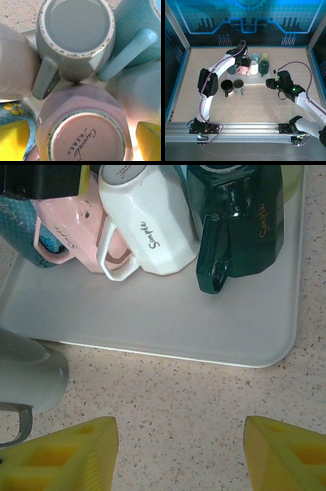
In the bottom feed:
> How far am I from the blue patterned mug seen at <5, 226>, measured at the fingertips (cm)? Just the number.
33.1
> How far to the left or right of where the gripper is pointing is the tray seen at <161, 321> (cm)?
1.8 left
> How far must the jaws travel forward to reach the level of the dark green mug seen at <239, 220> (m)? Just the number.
0.157
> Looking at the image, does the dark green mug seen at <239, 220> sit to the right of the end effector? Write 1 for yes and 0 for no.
1
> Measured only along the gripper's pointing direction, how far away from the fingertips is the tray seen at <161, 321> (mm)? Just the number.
195
